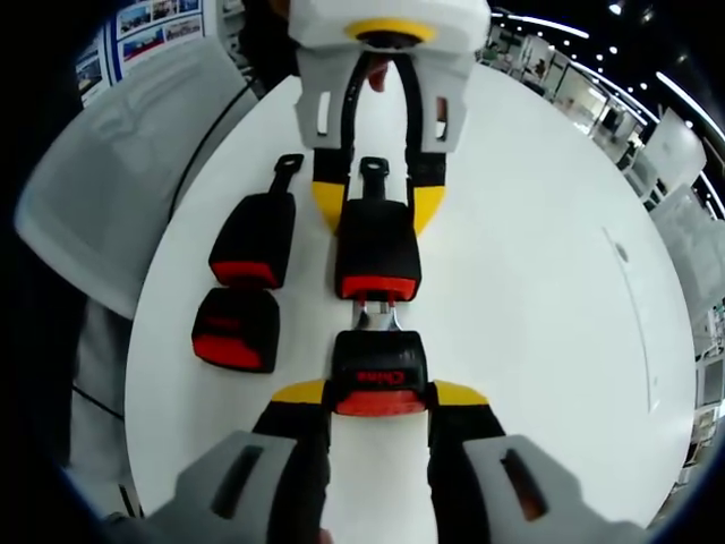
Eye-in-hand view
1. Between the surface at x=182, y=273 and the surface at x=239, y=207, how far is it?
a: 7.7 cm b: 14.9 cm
a: 7.7 cm
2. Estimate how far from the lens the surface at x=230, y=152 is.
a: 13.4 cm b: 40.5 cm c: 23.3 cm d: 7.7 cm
c: 23.3 cm
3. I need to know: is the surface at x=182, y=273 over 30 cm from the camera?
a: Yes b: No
b: No
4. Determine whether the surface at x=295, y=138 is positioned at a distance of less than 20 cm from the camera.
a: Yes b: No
b: No
